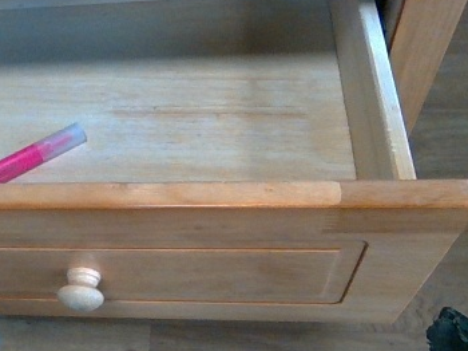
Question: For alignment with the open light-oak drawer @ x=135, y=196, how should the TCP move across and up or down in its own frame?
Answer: Left 0.020 m and down 0.047 m.

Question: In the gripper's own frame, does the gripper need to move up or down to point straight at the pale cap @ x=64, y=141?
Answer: Down.

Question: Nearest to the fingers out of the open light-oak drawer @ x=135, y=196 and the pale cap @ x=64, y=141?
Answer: The open light-oak drawer.

